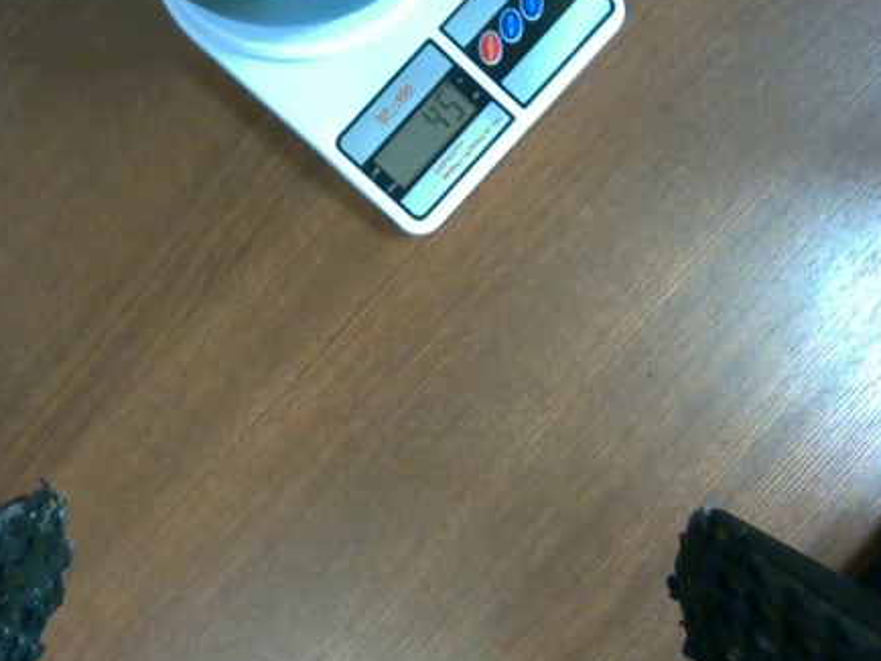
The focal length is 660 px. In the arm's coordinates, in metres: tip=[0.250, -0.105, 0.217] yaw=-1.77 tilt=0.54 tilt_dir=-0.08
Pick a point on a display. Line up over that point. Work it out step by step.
Display: at (443, 118)
Spot straight below the gripper: (413, 412)
Offset right in the picture: about 0.014 m
Offset up in the picture: about 0.138 m
Picture right, in the arm's axes = (cos(yaw), sin(yaw)) = (cos(-1.77), sin(-1.77)) = (-0.198, -0.980)
Picture up, in the arm's axes = (-sin(yaw), cos(yaw)) = (0.980, -0.198)
Move = offset right * picture right + offset up * picture up = 0.014 * (-0.198, -0.980) + 0.138 * (0.980, -0.198) = (0.132, -0.041) m
Target = tip + move = (0.250, -0.105) + (0.132, -0.041) = (0.382, -0.146) m
Length of the move = sqrt(0.132^2 + (-0.041)^2) = 0.138 m
Already lined up (within 0.02 m)? 0.138 >= 0.02, so no
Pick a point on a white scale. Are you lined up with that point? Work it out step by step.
White scale: at (411, 84)
Spot straight below the gripper: (413, 412)
Offset right in the picture: about -0.002 m
Offset up in the picture: about 0.155 m
Picture right, in the arm's axes = (cos(yaw), sin(yaw)) = (cos(-1.77), sin(-1.77)) = (-0.198, -0.980)
Picture up, in the arm's axes = (-sin(yaw), cos(yaw)) = (0.980, -0.198)
Move = offset right * picture right + offset up * picture up = -0.002 * (-0.198, -0.980) + 0.155 * (0.980, -0.198) = (0.152, -0.029) m
Target = tip + move = (0.250, -0.105) + (0.152, -0.029) = (0.402, -0.134) m
Length of the move = sqrt(0.152^2 + (-0.029)^2) = 0.155 m
Lined up (within 0.02 m)? 0.155 >= 0.02, so no
